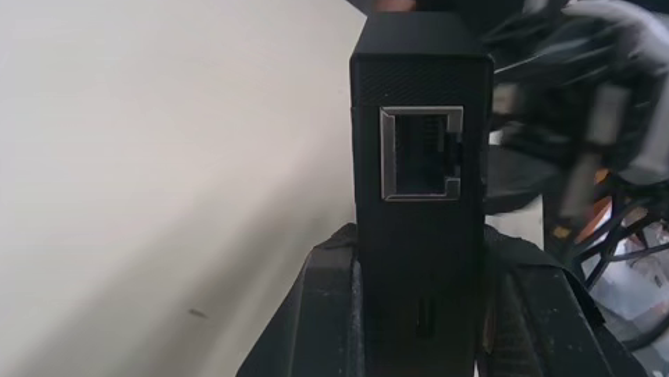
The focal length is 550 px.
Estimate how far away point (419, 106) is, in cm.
8.2
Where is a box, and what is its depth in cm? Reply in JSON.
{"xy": [416, 198], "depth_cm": 8.6}
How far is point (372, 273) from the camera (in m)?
0.088
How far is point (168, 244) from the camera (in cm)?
21.2
